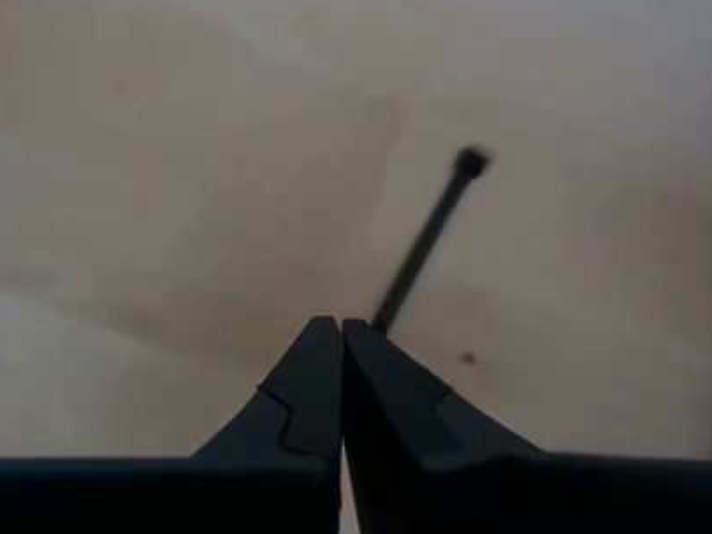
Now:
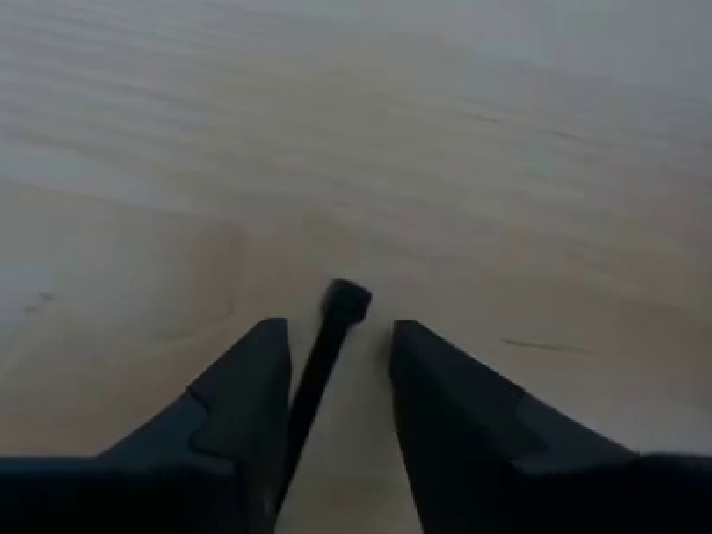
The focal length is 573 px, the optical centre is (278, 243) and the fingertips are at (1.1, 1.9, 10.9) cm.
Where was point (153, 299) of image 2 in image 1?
[327, 149]
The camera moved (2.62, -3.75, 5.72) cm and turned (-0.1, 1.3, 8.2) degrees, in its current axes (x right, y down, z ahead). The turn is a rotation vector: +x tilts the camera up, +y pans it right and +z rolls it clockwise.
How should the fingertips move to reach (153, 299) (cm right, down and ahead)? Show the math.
Match in image 1: (327, 149)
Lens distortion: small
Without the rotation = (327, 149) rotated by (0.1, -1.3, -8.2) degrees = (300, 143)
Shift in y = 143 - 299 = -156 px
Pixels from centre = 143 - 243 = -100 px
Depth = (focal length × move down - pixels from centre × move ahead) / shift = (573 × (-3.75) - (-100) × 5.72) / (-156) = (-2148.75 - (-572)) / (-156) = -1576.75 / (-156) = 10.1 cm
Right of the camera = (x - centre x) × depth / focal length = (153 - 278) × 10.1 / 573 = -2.2 cm
Down from the camera = (y - centre y) × depth / focal length = (299 - 243) × 10.1 / 573 = 1.0 cm
From the fingertips = (right, down, depth) - fingertips = (-2.2, 1.0, 10.1) - (1.1, 1.9, 10.9) = (-3.3, -0.9, -0.8) cm
Would the fingertips close on that exact spot? maybe
